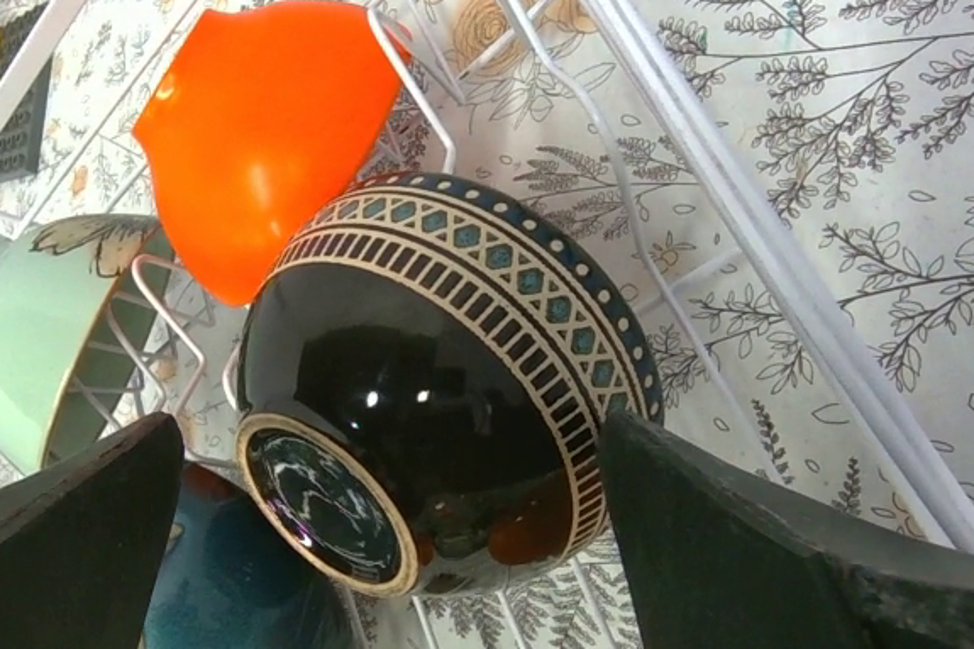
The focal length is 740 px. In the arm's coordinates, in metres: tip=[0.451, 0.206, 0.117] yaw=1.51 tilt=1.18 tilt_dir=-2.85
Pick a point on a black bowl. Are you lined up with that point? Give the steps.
Black bowl: pixel (442, 343)
Where the gripper would land, going straight down: (389, 428)
Offset right in the image ~ 0.013 m
Offset up in the image ~ 0.017 m
Image right, in the arm's axes = (cos(yaw), sin(yaw)) = (cos(1.51), sin(1.51)) = (0.061, 0.998)
Image up, in the arm's axes = (-sin(yaw), cos(yaw)) = (-0.998, 0.061)
Move = offset right * image right + offset up * image up = 0.013 * (0.061, 0.998) + 0.017 * (-0.998, 0.061) = (-0.016, 0.014) m
Target = tip + move = (0.451, 0.206) + (-0.016, 0.014) = (0.435, 0.220) m
Length of the move = sqrt((-0.016)**2 + 0.014**2) = 0.021 m
Lined up (within 0.02 m)? 0.021 >= 0.02, so no
